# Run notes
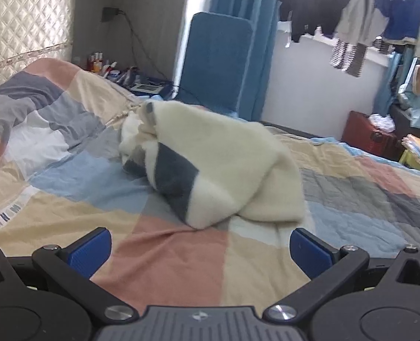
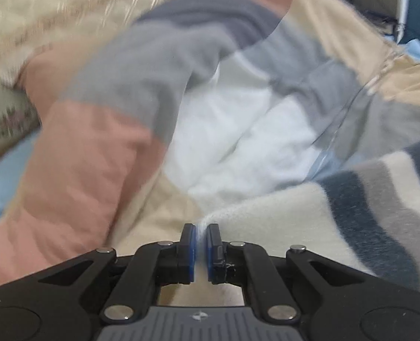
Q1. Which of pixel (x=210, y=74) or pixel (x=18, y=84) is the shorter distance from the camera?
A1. pixel (x=210, y=74)

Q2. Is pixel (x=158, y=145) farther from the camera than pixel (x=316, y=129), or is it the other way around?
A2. pixel (x=316, y=129)

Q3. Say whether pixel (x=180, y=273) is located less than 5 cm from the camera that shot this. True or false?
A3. false

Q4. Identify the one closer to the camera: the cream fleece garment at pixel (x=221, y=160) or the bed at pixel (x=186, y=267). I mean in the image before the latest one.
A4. the bed

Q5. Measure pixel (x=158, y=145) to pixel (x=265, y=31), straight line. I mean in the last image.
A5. 23.2 cm

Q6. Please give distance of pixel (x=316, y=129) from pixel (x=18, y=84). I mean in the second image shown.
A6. 44.2 cm

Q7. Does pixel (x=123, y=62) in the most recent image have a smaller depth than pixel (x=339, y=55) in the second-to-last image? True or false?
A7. true

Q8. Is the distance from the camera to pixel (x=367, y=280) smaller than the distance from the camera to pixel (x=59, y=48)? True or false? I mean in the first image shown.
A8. true

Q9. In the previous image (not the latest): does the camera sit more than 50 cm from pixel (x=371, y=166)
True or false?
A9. true

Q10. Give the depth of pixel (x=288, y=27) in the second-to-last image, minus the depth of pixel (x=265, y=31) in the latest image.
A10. 162.8 cm

